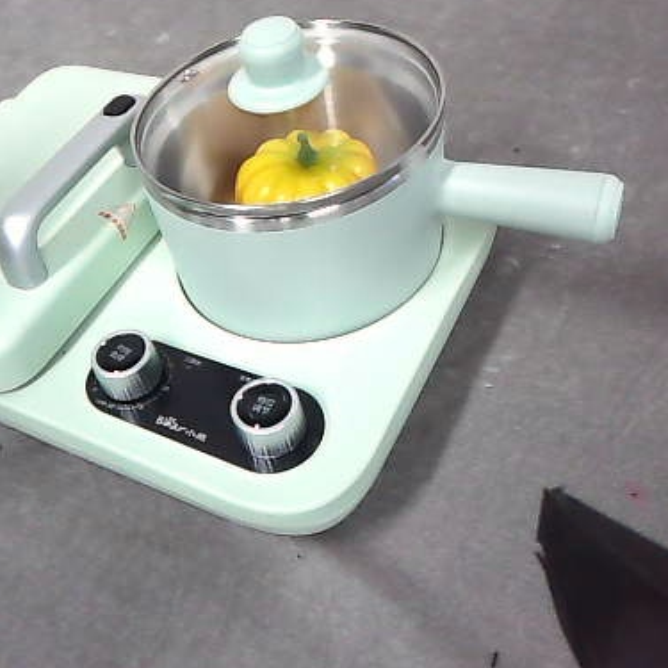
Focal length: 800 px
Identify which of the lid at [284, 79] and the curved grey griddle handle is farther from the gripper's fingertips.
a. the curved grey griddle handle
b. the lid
a
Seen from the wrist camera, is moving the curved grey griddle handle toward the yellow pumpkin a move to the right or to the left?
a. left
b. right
b
